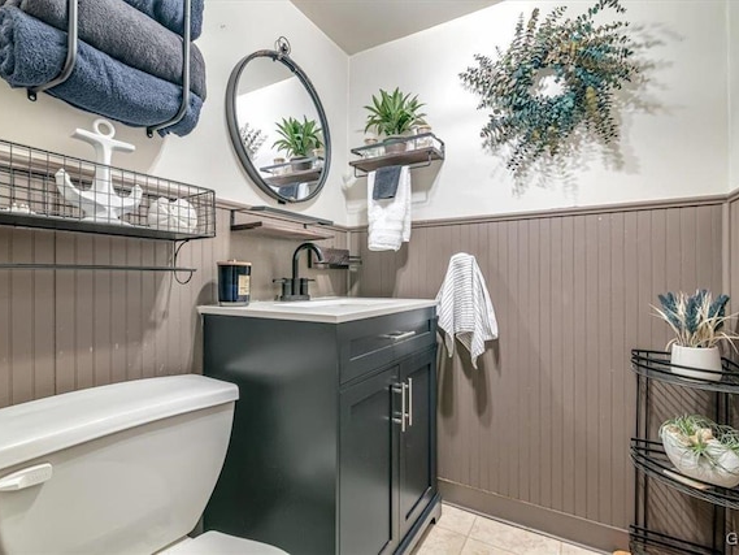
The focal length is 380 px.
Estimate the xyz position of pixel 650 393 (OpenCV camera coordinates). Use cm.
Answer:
(113, 47, 157)

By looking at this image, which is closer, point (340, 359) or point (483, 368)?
point (340, 359)

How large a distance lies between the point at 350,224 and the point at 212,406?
4.70 ft

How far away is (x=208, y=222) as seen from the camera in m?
1.34

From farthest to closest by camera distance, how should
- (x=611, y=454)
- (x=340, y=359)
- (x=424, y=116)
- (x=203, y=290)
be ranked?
(x=424, y=116), (x=611, y=454), (x=203, y=290), (x=340, y=359)

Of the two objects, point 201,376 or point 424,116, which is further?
point 424,116

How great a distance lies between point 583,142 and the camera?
170cm

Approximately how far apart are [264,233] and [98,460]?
99 centimetres

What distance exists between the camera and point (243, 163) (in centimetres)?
156

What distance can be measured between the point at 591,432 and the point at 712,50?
1.58 metres

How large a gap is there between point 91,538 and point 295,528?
0.52 m

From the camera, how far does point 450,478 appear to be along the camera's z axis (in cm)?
193

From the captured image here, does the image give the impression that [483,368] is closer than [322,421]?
No

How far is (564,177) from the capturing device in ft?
5.69

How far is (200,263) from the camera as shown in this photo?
137 cm

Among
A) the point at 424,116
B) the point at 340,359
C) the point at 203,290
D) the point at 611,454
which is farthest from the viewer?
the point at 424,116

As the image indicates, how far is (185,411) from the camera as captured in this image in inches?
38.3

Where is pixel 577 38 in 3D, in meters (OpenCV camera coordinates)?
(0.88, -1.01, 1.65)

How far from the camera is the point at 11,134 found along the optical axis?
940 mm

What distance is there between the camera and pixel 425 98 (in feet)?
6.73

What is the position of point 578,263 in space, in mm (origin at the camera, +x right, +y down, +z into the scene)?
(910, -62, 1695)

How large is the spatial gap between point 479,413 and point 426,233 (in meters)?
0.94

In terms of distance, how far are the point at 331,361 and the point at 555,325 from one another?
1.16 m
